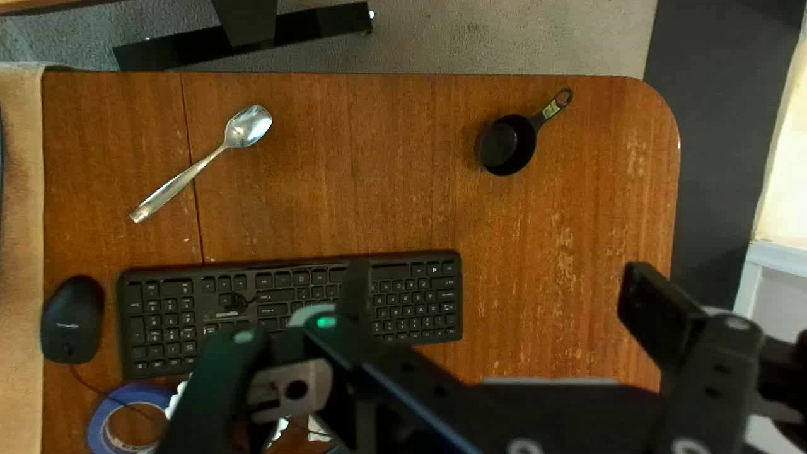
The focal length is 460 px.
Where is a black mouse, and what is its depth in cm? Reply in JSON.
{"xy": [74, 311], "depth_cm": 53.6}
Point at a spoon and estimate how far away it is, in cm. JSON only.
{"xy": [250, 122], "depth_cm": 56.0}
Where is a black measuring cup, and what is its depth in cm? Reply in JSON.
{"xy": [508, 139], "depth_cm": 67.6}
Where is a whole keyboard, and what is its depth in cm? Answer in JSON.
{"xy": [180, 304], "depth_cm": 57.7}
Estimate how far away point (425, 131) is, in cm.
64.2
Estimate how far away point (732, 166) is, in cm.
173.1
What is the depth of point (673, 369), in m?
0.130
